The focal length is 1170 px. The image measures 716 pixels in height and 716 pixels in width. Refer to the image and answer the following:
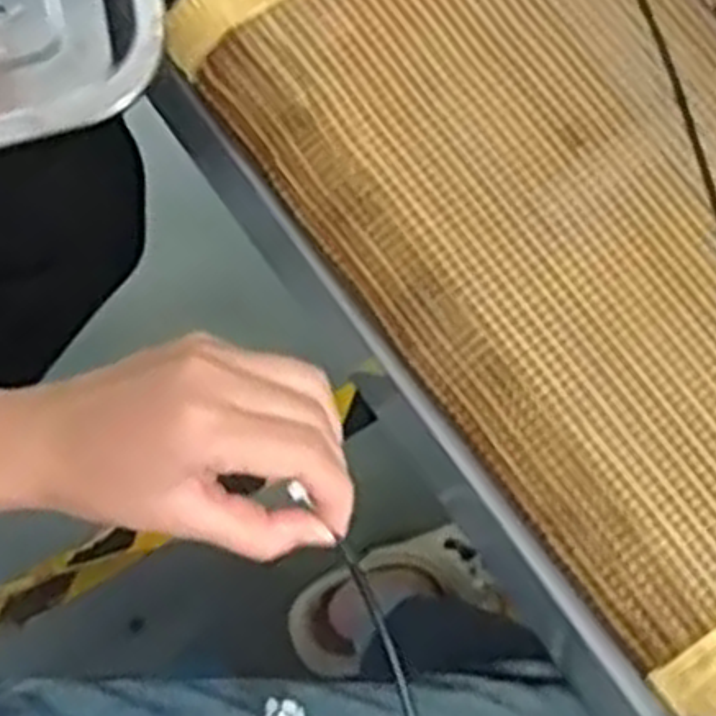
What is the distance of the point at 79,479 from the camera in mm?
392

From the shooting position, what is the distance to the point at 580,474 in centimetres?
48.8

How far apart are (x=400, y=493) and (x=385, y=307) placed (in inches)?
22.28

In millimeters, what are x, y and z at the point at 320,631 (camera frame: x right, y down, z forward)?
(-30, 222, 949)

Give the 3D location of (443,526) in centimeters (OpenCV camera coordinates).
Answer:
(7.6, 14.9, 102.5)

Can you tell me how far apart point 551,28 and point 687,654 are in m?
0.286

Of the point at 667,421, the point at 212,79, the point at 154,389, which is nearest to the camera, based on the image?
the point at 154,389

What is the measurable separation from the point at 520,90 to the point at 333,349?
0.558 metres

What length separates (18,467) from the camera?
39.3 centimetres

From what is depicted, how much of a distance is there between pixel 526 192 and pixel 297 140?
0.343 ft

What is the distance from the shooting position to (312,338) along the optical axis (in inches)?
42.10

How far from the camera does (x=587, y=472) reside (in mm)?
487

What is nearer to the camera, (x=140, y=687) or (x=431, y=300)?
(x=431, y=300)

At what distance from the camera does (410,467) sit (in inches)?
41.95

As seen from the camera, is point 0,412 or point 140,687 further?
point 140,687

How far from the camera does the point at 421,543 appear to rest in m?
1.011

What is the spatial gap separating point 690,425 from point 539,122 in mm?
152

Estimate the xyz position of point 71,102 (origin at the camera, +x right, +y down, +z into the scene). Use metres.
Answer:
(-0.117, -0.105, 0.487)

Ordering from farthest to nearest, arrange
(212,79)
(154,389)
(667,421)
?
(212,79)
(667,421)
(154,389)

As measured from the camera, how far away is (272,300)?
1.064m

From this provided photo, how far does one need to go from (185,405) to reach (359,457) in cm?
72.8

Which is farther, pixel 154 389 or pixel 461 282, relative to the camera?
pixel 461 282

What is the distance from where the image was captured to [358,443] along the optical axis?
1.087 m
